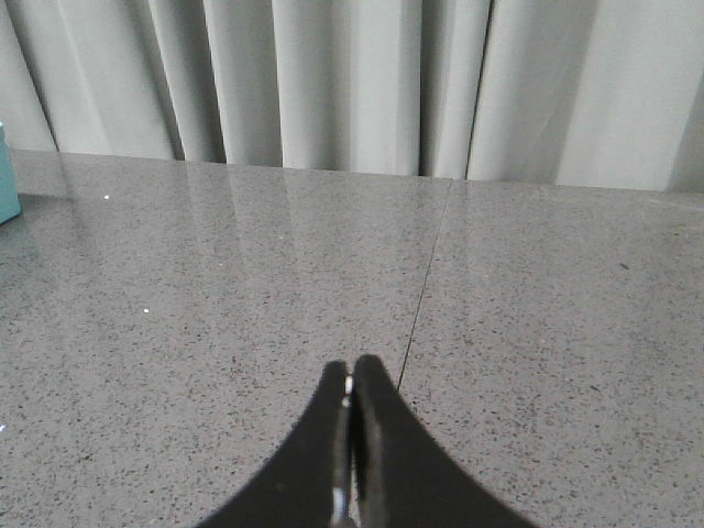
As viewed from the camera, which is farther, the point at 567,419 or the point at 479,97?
the point at 479,97

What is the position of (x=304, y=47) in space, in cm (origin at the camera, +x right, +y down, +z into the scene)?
(-5.5, -25.1, 67.0)

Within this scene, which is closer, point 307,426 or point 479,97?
point 307,426

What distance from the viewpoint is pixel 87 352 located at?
40.0 cm

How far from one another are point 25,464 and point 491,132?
0.56m

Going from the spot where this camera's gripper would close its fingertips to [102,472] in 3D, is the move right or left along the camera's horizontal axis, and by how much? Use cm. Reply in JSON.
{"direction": "left", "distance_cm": 14.0}

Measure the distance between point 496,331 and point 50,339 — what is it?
33.8 cm

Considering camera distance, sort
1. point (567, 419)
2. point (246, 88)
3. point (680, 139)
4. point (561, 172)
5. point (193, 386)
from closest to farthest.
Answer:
point (567, 419)
point (193, 386)
point (680, 139)
point (561, 172)
point (246, 88)

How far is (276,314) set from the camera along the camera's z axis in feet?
1.43

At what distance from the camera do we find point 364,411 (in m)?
0.09

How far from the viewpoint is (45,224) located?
0.59 meters

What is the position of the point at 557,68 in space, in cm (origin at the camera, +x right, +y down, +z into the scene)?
(24.0, -21.0, 62.7)

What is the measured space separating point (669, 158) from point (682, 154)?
1.4 cm

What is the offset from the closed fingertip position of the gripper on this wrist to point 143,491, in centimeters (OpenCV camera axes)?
(-11.3, 9.7, 17.7)

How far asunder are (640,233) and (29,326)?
55.7 cm

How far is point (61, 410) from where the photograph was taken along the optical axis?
0.35 m

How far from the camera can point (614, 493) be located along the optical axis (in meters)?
0.28

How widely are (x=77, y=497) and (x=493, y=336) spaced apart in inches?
11.18

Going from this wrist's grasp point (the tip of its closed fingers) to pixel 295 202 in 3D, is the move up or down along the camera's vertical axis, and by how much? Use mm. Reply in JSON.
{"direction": "up", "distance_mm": 89}

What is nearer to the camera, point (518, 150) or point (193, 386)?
point (193, 386)

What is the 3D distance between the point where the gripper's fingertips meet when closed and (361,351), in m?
0.28

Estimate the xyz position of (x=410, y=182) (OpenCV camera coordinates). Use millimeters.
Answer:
(78, -87, 680)

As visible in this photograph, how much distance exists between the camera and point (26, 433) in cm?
33.3

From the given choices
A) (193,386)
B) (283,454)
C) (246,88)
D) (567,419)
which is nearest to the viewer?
(283,454)

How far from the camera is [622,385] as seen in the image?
0.35m

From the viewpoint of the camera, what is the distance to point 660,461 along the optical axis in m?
0.30

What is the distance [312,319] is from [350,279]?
6.6 centimetres
